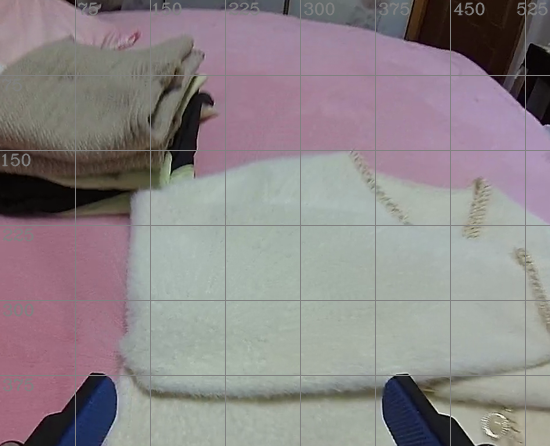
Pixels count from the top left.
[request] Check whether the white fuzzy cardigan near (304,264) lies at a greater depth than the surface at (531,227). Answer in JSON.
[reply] {"answer": false}
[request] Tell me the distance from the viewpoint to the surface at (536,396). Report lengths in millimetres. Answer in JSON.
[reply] {"answer_mm": 208}
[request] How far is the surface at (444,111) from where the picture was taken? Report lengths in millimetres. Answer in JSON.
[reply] {"answer_mm": 632}
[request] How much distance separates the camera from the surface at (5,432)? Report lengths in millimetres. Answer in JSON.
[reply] {"answer_mm": 146}
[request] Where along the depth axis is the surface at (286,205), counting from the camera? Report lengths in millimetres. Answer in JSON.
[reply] {"answer_mm": 320}
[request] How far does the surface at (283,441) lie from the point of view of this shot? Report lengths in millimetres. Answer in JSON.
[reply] {"answer_mm": 172}
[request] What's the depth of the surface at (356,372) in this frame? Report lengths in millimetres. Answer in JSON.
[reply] {"answer_mm": 210}
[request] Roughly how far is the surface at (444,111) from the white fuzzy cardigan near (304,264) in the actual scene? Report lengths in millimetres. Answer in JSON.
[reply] {"answer_mm": 544}
